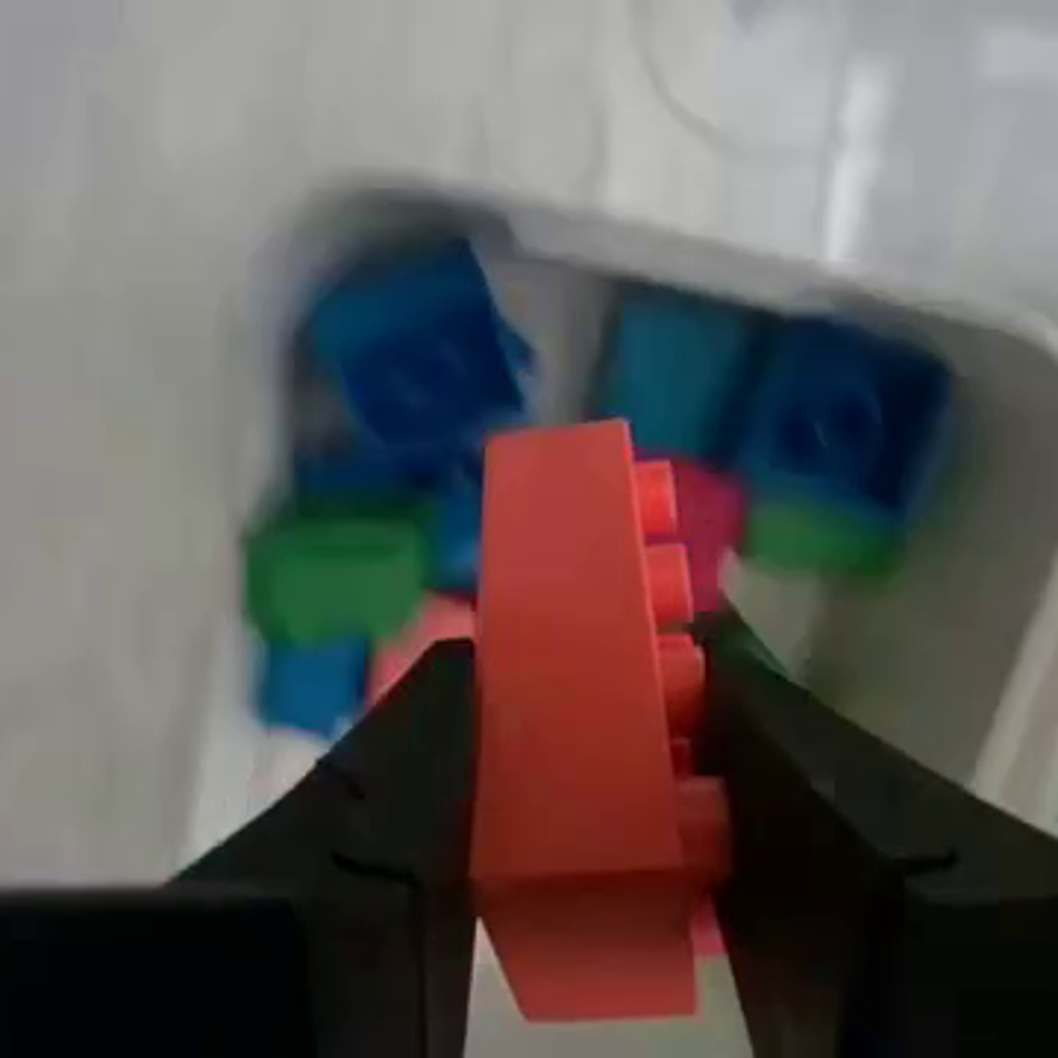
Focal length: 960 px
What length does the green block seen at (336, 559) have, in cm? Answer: Roughly 3.2 cm
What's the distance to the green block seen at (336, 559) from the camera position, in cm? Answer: Roughly 17.0 cm
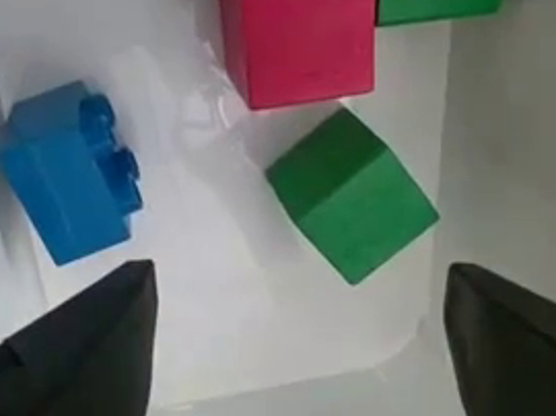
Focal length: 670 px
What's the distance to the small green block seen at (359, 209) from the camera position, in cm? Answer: Roughly 17.5 cm
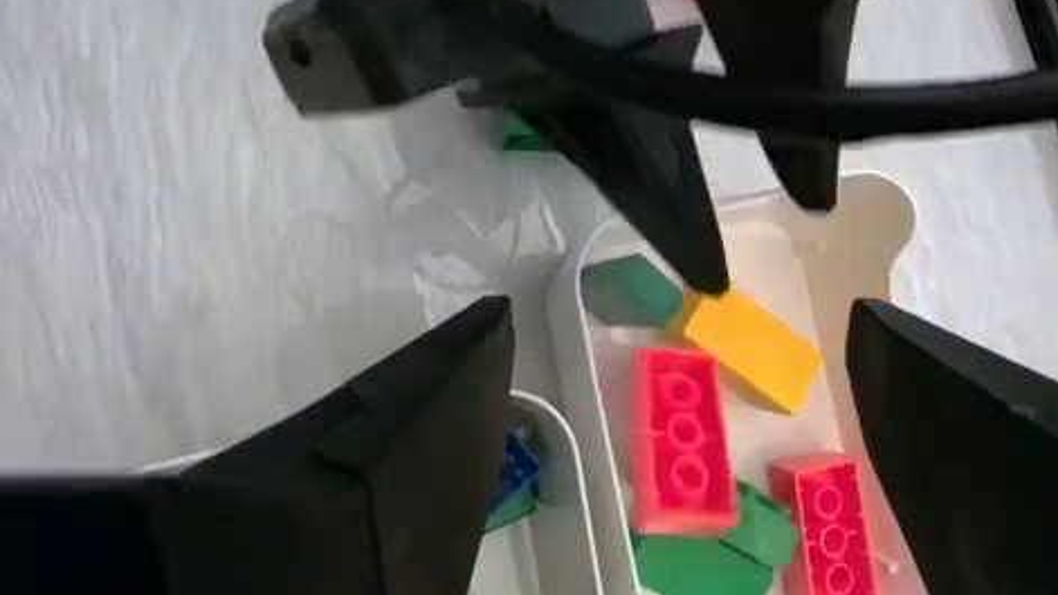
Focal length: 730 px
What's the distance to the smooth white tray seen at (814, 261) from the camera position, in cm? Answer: Roughly 34.0 cm
